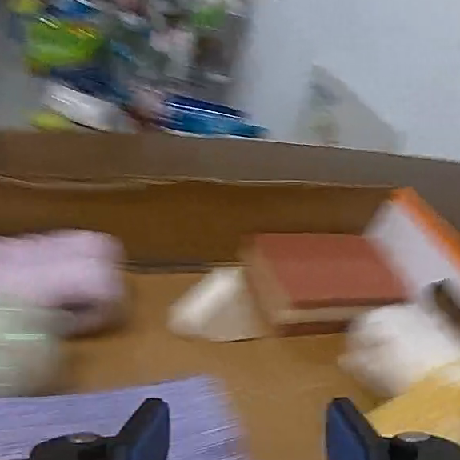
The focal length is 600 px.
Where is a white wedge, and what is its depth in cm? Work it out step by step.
Pixel: (212, 307)
Endpoints: (199, 280), (222, 341)
Size in the image = sqrt((222 - 199)^2 + (341 - 280)^2) = 65 px
True size: about 4.0 cm
Distance from the camera = focal length * true size / size in the image = 600 * 4.0 / 65 = 36.9 cm
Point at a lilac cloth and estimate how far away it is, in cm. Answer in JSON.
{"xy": [200, 458], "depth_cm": 24.9}
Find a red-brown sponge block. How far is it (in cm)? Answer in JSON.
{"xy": [324, 275], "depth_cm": 38.3}
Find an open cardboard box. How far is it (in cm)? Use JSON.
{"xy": [172, 203], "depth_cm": 36.8}
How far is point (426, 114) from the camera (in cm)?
116.7
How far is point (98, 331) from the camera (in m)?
0.335
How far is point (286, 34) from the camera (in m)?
1.701
